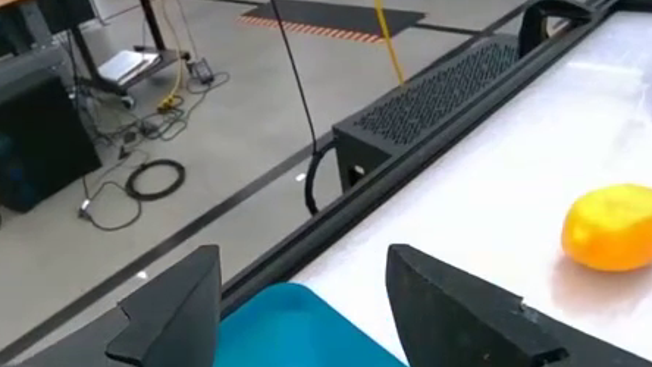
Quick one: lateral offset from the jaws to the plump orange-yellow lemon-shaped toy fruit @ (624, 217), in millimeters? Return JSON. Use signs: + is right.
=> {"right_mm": 207}
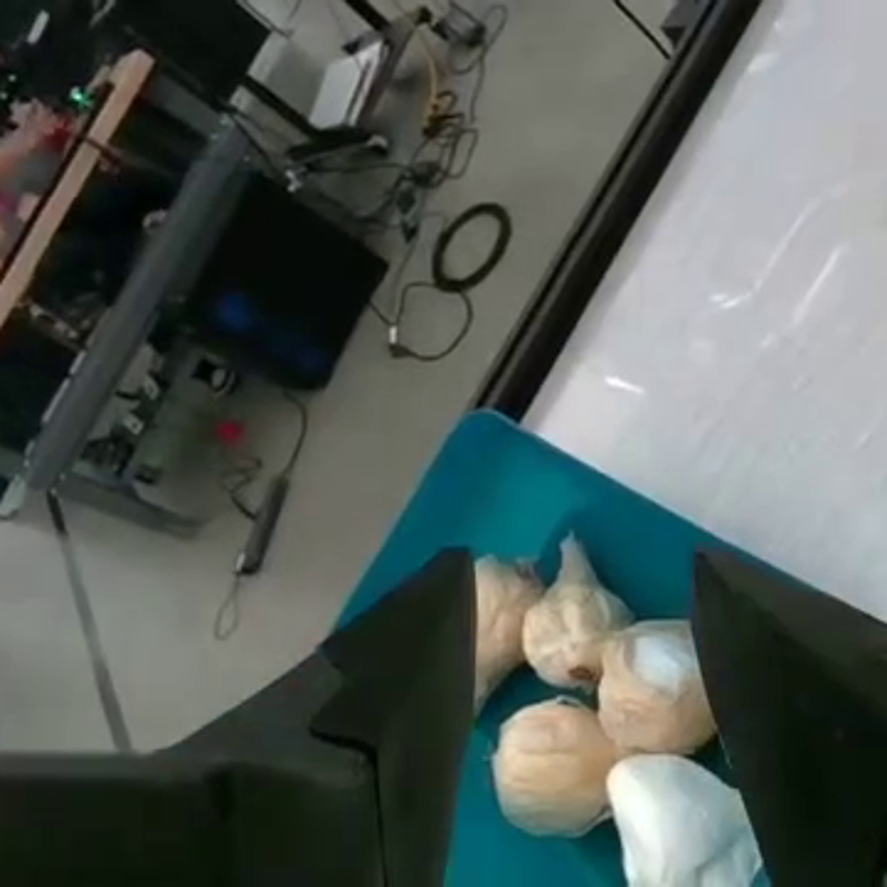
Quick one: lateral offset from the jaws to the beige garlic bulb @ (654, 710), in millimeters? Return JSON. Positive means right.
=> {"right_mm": 34}
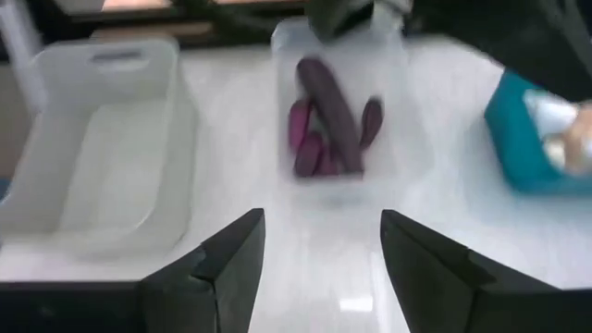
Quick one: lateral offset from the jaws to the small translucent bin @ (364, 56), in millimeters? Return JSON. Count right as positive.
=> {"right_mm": 72}
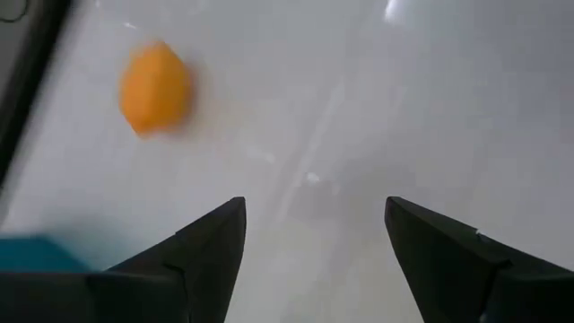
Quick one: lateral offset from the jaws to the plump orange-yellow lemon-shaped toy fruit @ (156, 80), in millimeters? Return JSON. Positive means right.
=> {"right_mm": -113}
